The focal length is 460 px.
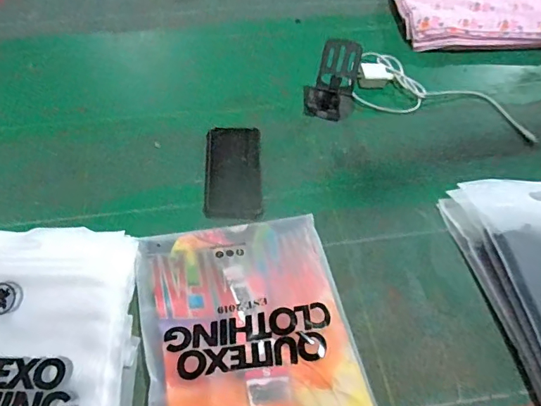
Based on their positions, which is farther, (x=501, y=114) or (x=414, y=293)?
(x=501, y=114)

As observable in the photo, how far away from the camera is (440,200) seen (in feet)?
2.283

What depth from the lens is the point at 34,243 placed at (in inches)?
20.69

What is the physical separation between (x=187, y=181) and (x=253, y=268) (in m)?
0.176

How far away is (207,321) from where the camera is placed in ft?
1.774

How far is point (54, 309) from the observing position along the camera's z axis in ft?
1.645

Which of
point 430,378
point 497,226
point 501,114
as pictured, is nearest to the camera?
point 430,378

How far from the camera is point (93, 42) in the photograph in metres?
0.806

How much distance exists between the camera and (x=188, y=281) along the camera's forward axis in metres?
0.572

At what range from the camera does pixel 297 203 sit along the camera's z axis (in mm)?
658

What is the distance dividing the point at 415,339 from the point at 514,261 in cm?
14.7

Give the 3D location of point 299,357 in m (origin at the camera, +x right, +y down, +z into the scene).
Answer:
(0.031, 0.174, 0.521)

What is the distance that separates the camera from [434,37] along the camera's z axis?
878 mm

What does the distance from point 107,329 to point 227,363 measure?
0.139 m

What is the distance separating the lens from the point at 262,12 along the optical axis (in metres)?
0.935

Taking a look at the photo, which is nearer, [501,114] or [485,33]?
[501,114]

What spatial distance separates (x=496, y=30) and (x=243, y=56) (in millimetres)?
469

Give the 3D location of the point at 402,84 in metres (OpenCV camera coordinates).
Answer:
(0.224, -0.204, 0.823)

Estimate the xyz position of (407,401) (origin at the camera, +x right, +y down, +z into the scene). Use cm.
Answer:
(15.0, 22.0, 52.3)

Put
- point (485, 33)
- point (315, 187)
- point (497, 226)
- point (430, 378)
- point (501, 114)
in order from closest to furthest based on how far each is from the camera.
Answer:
point (430, 378)
point (497, 226)
point (315, 187)
point (501, 114)
point (485, 33)

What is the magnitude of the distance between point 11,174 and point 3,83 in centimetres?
18.9

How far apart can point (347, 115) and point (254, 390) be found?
0.479m

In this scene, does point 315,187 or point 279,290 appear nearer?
point 279,290
